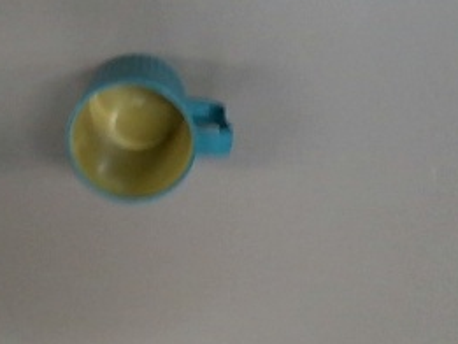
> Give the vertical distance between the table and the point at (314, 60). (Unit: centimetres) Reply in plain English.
Its height is 0.0 centimetres.
